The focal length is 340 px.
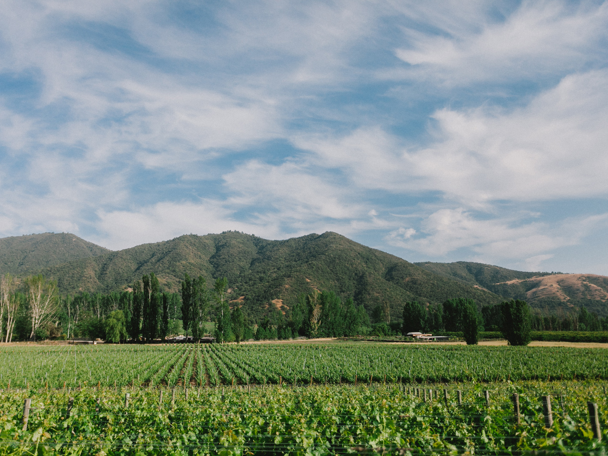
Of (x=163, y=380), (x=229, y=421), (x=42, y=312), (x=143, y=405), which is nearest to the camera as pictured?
(x=229, y=421)

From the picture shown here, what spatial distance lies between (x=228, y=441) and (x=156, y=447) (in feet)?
3.85

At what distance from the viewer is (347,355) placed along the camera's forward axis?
3658cm

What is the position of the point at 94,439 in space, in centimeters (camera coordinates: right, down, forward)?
(-348, 350, 556)

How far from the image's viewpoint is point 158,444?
5.19m

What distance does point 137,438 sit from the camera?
230 inches

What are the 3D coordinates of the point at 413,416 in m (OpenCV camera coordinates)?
(2.13, 3.71, 6.82)

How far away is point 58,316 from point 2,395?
82673 mm

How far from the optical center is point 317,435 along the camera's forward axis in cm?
540

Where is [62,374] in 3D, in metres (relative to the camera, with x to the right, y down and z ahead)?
(-16.89, 10.29, 23.35)

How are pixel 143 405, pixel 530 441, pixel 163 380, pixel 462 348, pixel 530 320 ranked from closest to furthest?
pixel 530 441, pixel 143 405, pixel 163 380, pixel 462 348, pixel 530 320

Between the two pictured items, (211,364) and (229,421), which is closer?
(229,421)

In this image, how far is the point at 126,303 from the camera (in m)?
69.5

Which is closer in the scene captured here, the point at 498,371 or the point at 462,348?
the point at 498,371

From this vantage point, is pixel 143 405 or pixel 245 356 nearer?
pixel 143 405

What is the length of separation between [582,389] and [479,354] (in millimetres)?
20015

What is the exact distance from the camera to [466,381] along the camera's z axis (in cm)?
2444

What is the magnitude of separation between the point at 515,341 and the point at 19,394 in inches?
2254

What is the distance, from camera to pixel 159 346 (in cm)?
4958

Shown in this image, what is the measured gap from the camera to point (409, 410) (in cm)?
733

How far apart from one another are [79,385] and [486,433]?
76.9ft

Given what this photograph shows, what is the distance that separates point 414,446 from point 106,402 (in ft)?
25.2

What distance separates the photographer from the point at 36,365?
28.0m
